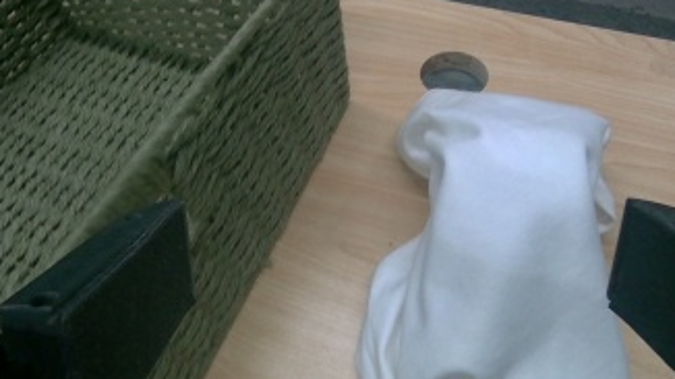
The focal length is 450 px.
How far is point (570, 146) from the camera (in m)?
0.193
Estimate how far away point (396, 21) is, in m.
0.370
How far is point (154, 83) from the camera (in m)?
0.338
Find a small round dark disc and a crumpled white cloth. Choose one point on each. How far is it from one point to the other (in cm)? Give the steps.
Small round dark disc: at (454, 69), depth ≈ 33.8 cm
Crumpled white cloth: at (502, 278), depth ≈ 17.8 cm
Difference in the image plane ≈ 12.4 cm
Depth difference = 33.8 - 17.8 = 16.0 cm
Straight-line distance = sqrt(difference in the image plane^2 + depth difference^2) = sqrt(12.4^2 + 16.0^2) = 20.2 cm
